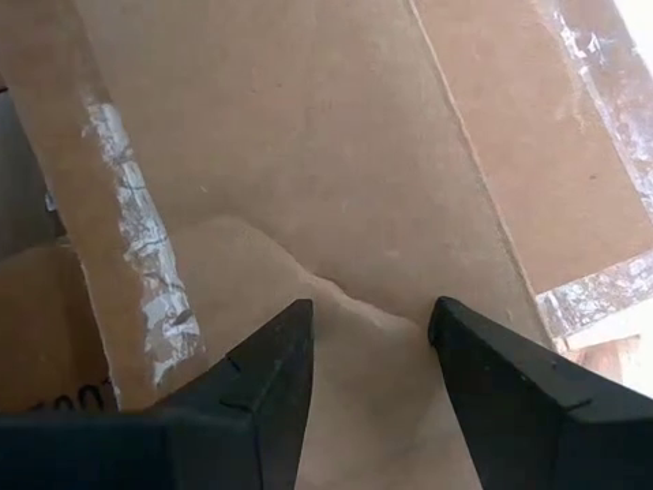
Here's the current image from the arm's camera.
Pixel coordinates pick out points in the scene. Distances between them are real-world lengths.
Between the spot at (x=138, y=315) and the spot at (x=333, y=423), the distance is 6cm.
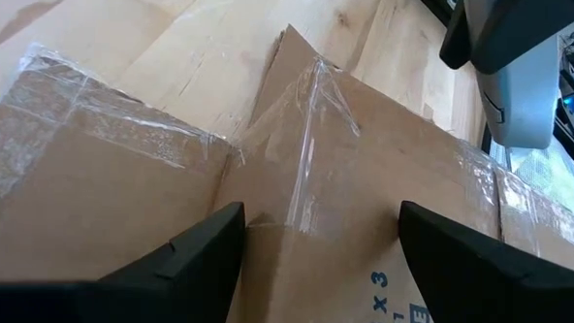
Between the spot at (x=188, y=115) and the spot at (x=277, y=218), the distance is 11cm.
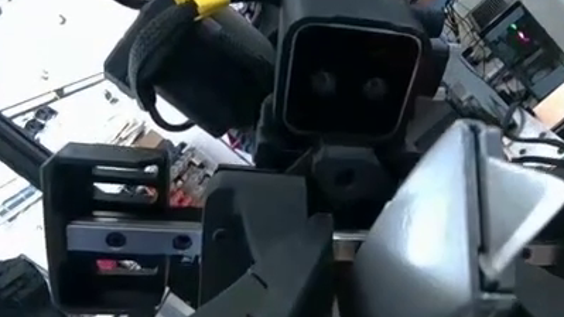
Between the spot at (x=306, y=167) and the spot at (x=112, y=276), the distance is 7cm.
